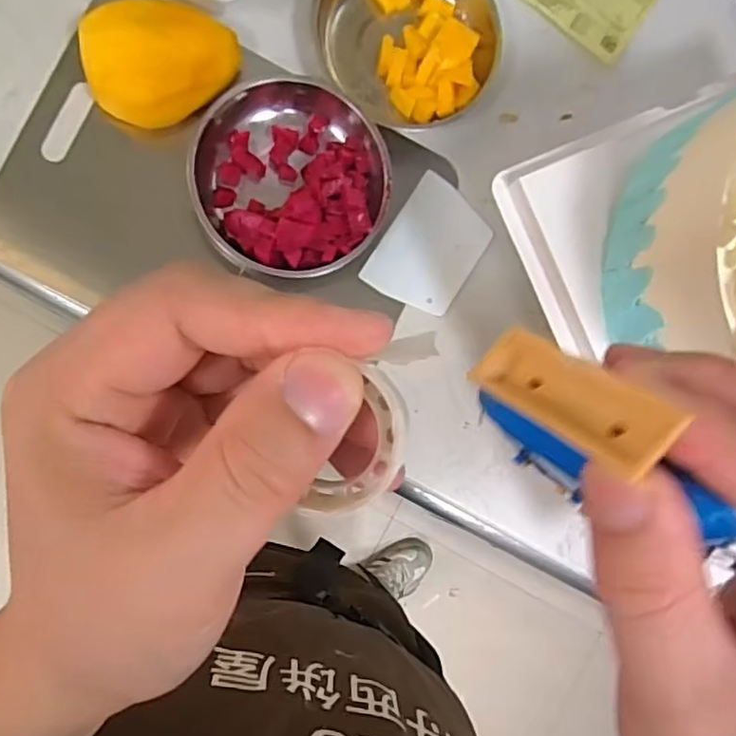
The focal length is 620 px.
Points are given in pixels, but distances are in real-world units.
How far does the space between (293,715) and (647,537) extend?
0.736 feet

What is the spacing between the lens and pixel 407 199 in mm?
655

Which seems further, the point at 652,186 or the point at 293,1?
the point at 293,1

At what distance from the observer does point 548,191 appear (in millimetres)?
502

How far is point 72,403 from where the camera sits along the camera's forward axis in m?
0.13

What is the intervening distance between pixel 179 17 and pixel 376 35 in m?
0.20

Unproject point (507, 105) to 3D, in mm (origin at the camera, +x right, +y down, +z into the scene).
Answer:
(143, -274, 689)

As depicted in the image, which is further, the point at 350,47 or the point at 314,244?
the point at 350,47

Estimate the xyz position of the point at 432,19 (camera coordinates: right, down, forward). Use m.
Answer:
(0.061, -0.348, 0.656)

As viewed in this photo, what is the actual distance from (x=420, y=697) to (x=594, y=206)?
384 millimetres

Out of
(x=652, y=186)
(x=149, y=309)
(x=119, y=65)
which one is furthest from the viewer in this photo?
(x=119, y=65)

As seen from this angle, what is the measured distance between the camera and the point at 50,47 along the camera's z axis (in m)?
0.59

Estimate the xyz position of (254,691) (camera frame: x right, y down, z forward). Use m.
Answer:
(-0.058, 0.164, 0.299)

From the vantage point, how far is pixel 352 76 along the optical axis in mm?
644

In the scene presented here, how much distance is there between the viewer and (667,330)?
0.45m

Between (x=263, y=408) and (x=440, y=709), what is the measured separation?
308mm

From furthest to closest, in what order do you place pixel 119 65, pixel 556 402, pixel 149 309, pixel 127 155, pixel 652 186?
pixel 127 155 > pixel 119 65 > pixel 652 186 > pixel 556 402 > pixel 149 309

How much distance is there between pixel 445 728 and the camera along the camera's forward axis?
0.34 metres

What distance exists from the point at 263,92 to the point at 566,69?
32.4 centimetres

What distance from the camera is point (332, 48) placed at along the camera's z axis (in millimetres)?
638

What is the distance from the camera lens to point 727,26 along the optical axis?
0.74 meters

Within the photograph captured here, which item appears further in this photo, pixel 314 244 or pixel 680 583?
pixel 314 244
